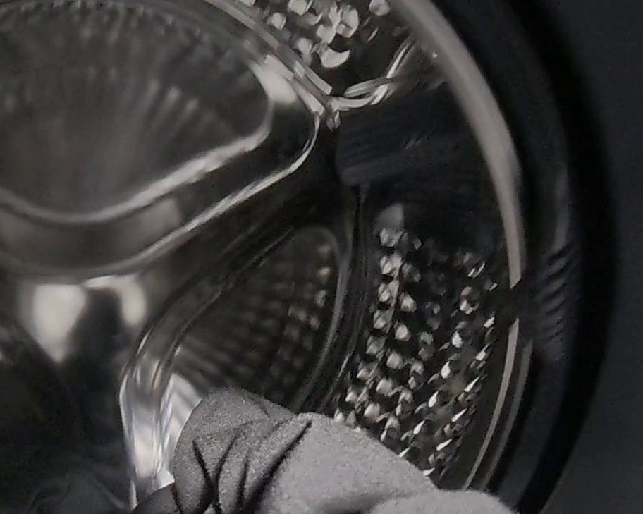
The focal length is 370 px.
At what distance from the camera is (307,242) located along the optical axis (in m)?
0.34

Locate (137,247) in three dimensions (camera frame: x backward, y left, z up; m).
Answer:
(-0.230, 0.125, 0.008)

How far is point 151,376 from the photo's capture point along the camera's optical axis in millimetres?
248

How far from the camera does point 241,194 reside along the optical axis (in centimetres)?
28.3

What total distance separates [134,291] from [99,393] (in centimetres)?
8.2

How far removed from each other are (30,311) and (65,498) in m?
0.13

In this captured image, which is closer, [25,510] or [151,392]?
[25,510]

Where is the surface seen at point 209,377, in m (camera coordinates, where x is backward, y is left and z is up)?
(-0.290, 0.095, -0.103)

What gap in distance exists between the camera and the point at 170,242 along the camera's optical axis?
0.802ft

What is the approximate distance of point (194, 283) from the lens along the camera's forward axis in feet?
0.86

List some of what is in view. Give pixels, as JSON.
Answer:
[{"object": "drum", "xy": [60, 125]}]

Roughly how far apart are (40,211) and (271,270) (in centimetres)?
19.4

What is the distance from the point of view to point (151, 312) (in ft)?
0.79

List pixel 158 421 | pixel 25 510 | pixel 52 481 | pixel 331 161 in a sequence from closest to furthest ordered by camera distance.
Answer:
pixel 25 510
pixel 52 481
pixel 158 421
pixel 331 161

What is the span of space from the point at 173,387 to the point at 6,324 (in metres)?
0.14

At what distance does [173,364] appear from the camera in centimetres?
26.3

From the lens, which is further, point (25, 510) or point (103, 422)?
point (103, 422)

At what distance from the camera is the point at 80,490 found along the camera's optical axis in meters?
0.17
